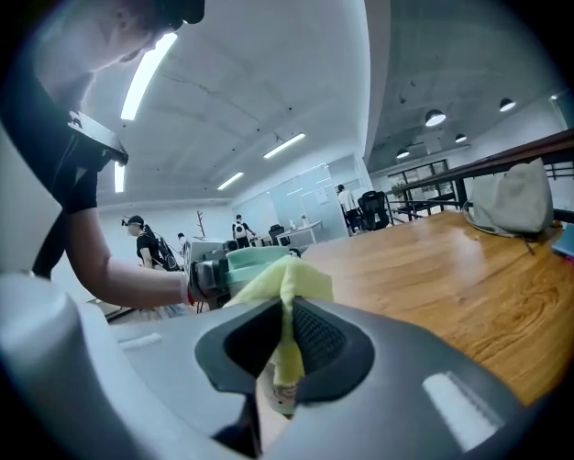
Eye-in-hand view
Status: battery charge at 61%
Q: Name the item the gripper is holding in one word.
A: Cloth
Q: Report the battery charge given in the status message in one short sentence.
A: The battery charge is at 61%.
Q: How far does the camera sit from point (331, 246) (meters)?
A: 0.82 metres
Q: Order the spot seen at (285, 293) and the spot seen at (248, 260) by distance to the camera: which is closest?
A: the spot seen at (285, 293)
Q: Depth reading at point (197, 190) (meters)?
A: 4.91 metres
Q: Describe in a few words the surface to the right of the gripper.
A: A wooden tabletop
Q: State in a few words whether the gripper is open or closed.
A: Closed on an item
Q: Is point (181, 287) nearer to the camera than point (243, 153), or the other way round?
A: point (181, 287)
